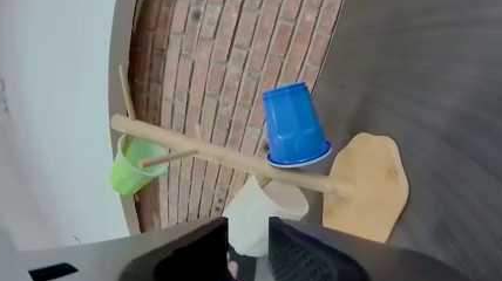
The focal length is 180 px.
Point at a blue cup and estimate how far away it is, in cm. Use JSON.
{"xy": [292, 127], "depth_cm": 17.0}
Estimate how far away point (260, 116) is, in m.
0.63
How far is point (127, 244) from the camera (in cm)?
6.0
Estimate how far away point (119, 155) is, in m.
0.19
